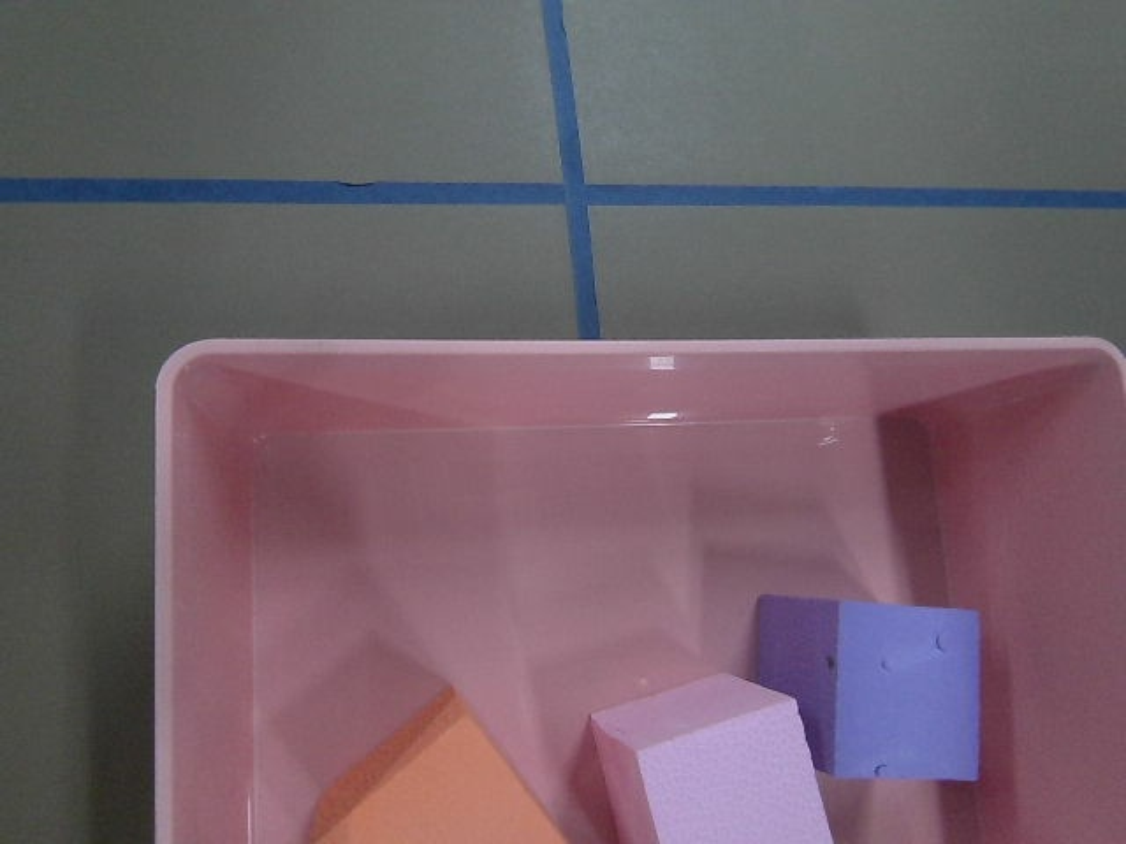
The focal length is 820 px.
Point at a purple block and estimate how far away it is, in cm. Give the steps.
Location: (882, 677)
Edge pixels: (865, 777), (871, 603)
Span in the image = √((871 - 865)² + (777 - 603)²) = 174 px
Real span ≈ 6.0 cm
Distance from the camera = focal length × real span / span in the image = 820 × 6.0 / 174 = 28.3 cm
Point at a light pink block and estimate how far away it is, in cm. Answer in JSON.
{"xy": [706, 756], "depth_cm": 27.3}
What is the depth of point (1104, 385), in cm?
30.4
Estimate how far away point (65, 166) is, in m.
0.324
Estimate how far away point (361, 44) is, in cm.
35.9
